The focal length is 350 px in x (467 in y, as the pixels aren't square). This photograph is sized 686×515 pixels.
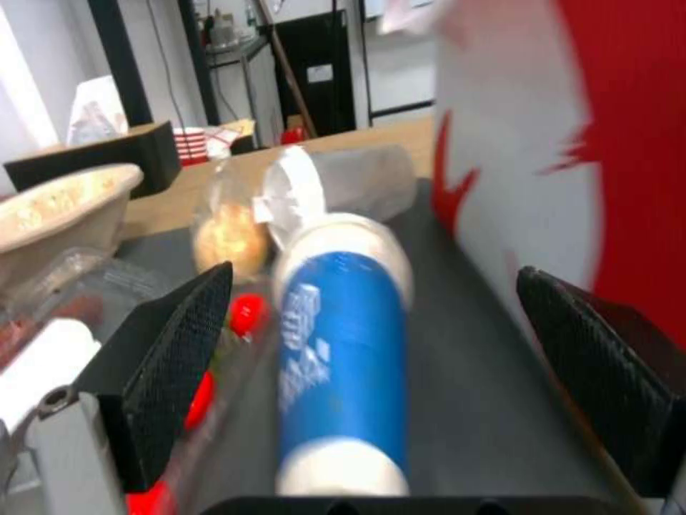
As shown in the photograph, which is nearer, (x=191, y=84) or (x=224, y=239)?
(x=224, y=239)

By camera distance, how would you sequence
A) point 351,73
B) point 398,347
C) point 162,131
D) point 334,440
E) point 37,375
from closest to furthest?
point 334,440
point 398,347
point 37,375
point 162,131
point 351,73

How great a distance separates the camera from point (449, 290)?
11.81 inches

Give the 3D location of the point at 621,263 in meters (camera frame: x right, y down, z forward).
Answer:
(0.125, 0.002, 0.156)

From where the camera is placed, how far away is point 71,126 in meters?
0.58

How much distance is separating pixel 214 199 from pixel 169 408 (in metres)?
0.29

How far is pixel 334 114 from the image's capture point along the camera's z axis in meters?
2.58

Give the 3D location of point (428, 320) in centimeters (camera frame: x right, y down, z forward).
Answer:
(6.7, 3.8, 27.8)

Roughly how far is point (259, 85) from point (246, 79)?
0.31m

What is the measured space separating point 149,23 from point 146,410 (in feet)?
3.57

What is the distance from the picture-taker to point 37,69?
627 mm

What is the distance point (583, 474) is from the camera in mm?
181

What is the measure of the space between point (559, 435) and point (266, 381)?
0.19 m

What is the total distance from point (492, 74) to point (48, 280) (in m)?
0.39

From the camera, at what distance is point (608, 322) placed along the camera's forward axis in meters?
0.09

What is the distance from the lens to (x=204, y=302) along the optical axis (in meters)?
0.10

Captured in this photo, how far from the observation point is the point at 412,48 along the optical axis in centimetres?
243.2

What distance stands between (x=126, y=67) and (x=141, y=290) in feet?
1.93

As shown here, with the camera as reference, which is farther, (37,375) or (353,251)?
(37,375)

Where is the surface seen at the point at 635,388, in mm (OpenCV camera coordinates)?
(65, 22, 76)

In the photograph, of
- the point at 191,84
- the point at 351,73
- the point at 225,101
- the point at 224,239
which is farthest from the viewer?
the point at 351,73

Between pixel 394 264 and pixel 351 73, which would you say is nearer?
pixel 394 264

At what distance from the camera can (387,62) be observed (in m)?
2.46
